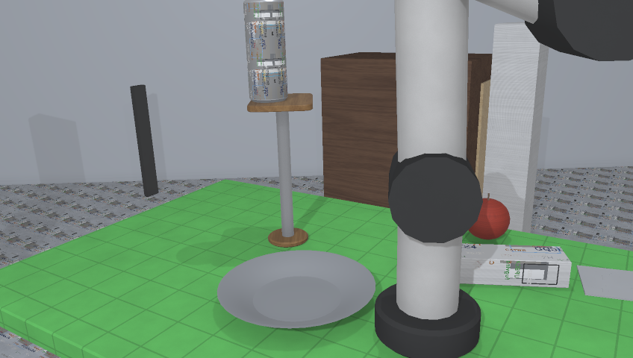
Question: Please identify which of the spot at (257, 227) and the box at pixel (514, 265) is nearest the camera.
Answer: the box at pixel (514, 265)

Question: quick q: the spot at (517, 251) farther from cam than the spot at (323, 75)?
Answer: no

Question: At what distance from the camera does the spot at (387, 91) appear (cm)? Roughly is fine. Don't use digits.
Answer: two hundred sixty-four centimetres

Question: How far off is the spot at (246, 188) from whoever took this picture (cm)? Roughly is fine. Don't use digits.
Answer: one hundred five centimetres

Question: Is the can at pixel (266, 50) more distant from the camera than 100 centimetres?
Answer: no

